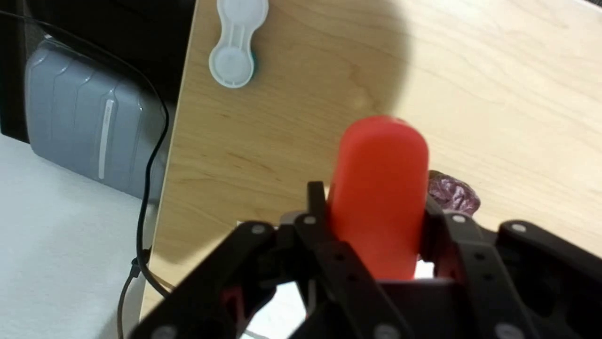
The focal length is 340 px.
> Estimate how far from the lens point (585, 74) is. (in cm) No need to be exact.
22 centimeters
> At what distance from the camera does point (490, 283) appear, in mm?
87 millimeters
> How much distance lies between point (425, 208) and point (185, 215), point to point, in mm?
232 millimeters
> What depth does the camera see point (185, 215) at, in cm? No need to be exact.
31 centimeters
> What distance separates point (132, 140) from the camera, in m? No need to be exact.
0.94 meters
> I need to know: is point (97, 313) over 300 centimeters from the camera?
No
